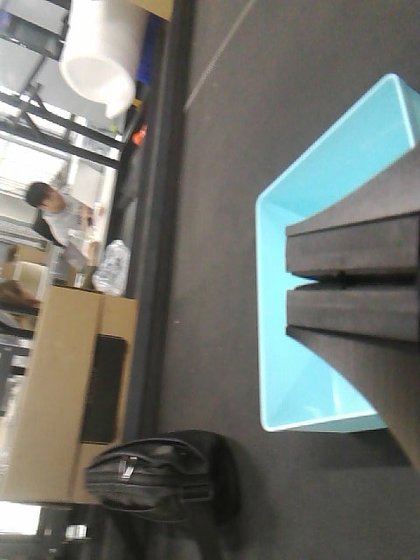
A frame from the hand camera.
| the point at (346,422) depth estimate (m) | 0.396 |
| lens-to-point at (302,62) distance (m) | 0.804 |
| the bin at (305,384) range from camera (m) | 0.515 |
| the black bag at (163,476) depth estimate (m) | 0.632 |
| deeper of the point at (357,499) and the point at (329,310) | point at (357,499) |
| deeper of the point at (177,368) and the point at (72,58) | point at (72,58) |
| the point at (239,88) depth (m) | 1.042 |
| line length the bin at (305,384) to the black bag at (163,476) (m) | 0.265 |
